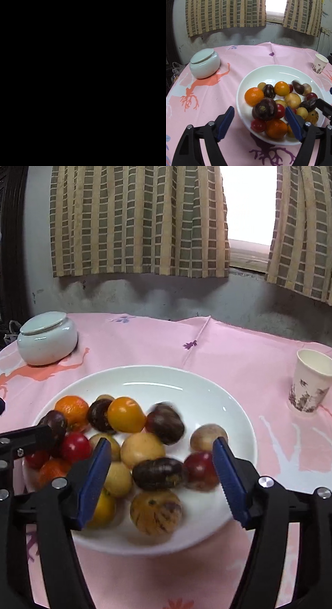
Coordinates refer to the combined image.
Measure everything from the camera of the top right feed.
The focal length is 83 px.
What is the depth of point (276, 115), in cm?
15.0
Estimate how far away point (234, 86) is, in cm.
25.3
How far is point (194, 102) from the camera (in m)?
0.196
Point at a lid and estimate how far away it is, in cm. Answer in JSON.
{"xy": [202, 55], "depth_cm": 23.3}
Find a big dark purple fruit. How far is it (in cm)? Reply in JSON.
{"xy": [264, 109], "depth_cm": 13.5}
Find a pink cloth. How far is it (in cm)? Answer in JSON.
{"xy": [246, 56], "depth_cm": 35.8}
